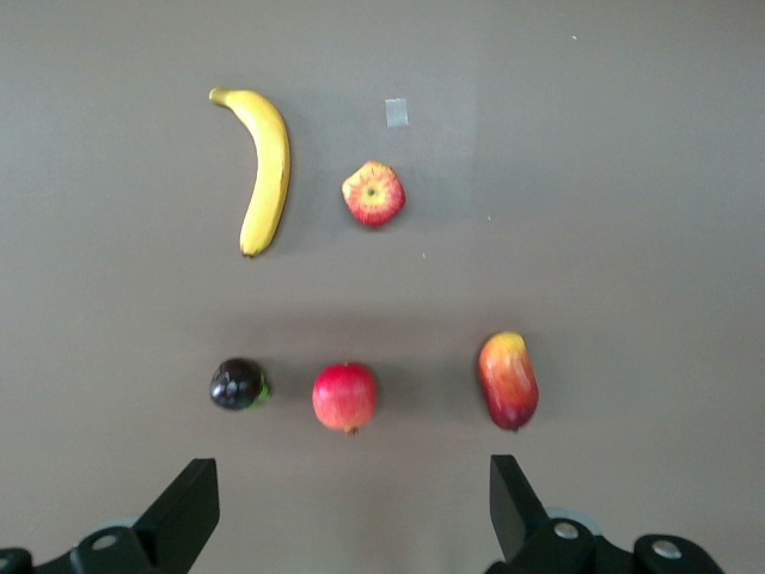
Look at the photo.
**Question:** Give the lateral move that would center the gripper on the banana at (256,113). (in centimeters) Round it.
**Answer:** Left by 13 centimeters.

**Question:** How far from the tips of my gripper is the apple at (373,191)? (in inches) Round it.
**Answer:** 14 inches.

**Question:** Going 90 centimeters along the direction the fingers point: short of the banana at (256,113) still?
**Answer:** No.

